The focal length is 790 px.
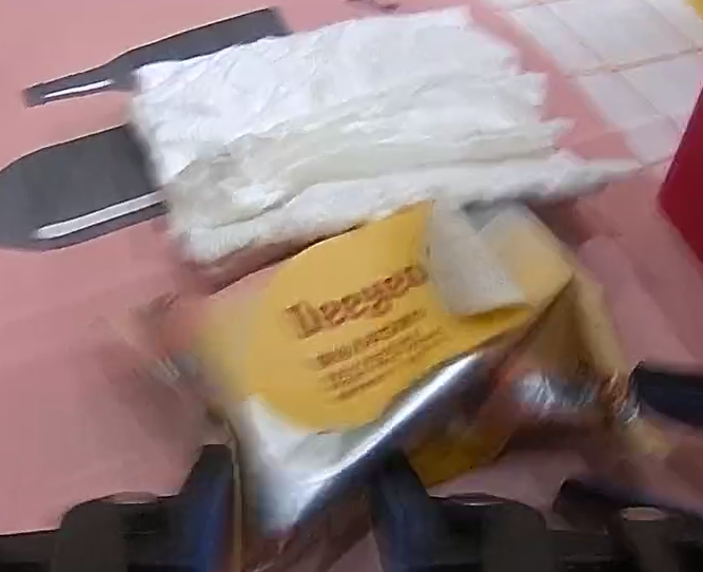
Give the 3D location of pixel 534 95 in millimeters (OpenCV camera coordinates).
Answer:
(55, -56, 224)

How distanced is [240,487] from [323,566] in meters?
0.04

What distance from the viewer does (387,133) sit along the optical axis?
209 millimetres

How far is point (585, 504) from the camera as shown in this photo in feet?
0.56

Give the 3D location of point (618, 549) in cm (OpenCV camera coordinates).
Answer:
(3.3, 3.2, 9.0)

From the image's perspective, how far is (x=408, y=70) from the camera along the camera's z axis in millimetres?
234

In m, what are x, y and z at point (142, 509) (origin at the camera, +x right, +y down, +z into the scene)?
(-0.028, 0.030, 0.101)

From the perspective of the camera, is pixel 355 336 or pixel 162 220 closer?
pixel 355 336

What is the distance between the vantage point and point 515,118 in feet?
0.71

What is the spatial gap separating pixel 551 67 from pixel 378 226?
153 mm

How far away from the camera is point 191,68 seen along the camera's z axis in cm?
24.3

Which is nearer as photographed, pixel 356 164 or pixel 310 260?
pixel 310 260

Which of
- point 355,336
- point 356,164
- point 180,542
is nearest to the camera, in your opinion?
point 180,542

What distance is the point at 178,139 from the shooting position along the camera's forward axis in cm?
22.1

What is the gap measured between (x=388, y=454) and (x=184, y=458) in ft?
0.22

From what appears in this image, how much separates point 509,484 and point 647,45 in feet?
0.67

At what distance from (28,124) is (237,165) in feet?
0.32

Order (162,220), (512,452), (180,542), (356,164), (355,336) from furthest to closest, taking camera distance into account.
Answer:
(162,220) → (356,164) → (512,452) → (355,336) → (180,542)

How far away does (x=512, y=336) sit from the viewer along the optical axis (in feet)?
0.50

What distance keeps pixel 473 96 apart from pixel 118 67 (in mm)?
130

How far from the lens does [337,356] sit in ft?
0.47

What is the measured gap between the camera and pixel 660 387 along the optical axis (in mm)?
154

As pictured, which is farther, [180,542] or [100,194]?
[100,194]
